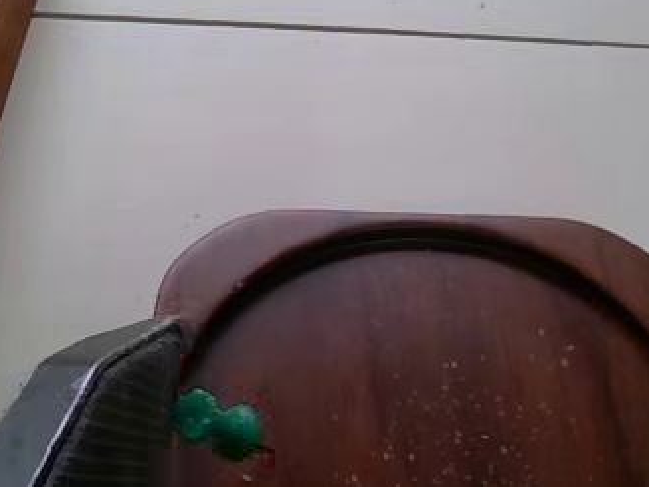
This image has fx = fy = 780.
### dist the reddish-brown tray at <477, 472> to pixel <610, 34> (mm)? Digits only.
132

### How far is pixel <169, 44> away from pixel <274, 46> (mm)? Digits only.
25

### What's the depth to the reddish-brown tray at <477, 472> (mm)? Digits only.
127

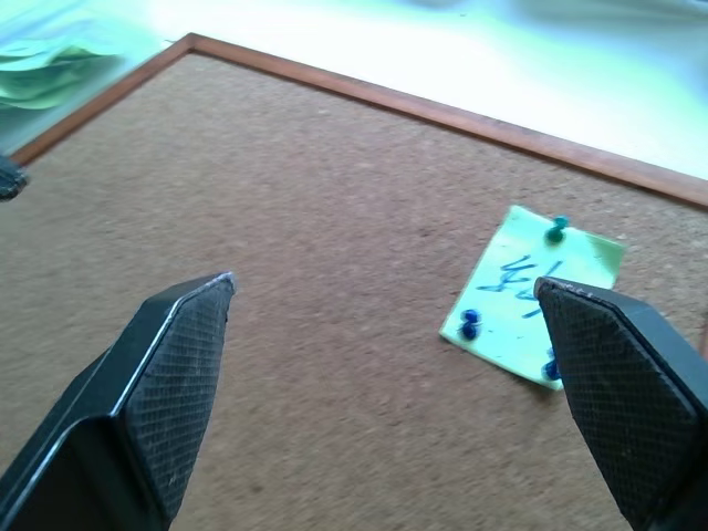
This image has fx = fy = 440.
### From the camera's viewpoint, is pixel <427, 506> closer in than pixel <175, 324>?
no

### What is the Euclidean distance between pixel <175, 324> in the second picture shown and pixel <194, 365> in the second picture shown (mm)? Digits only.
10

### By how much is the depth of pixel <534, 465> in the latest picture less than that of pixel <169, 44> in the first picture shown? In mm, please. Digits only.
42

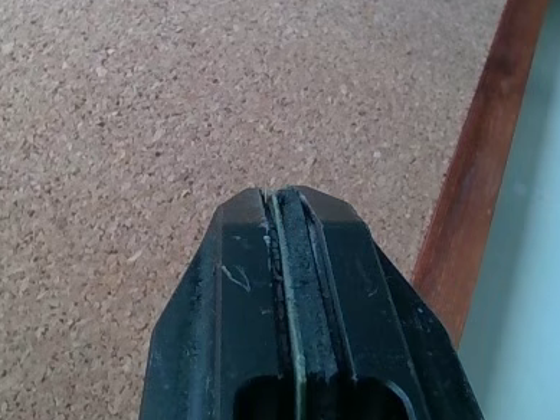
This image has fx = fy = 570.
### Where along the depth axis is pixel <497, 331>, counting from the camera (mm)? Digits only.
163

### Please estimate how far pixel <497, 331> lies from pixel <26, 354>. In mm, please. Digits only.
122

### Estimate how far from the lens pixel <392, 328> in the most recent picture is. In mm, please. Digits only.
65

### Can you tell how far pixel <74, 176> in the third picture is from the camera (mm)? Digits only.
160

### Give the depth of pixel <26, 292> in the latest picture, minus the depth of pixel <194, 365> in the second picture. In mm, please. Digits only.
59

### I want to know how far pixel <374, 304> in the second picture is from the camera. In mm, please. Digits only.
195

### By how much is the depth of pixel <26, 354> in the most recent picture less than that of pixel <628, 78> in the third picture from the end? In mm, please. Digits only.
68

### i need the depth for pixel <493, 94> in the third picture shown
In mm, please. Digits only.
216

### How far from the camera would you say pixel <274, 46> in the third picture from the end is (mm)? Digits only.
194

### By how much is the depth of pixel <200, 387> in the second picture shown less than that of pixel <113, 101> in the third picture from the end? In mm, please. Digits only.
99

